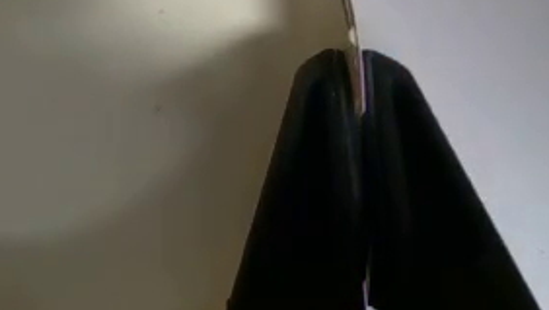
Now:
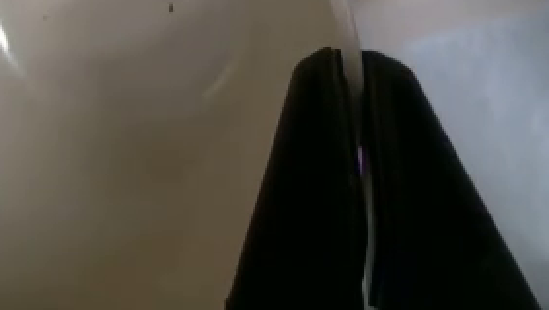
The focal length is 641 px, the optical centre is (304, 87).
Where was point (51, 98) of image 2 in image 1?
out of view
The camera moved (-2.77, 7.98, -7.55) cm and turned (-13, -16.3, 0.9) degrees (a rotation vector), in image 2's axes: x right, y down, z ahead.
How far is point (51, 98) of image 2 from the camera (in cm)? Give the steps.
Match in image 1: out of view, so can't triangulate
Estimated depth: about 20.4 cm
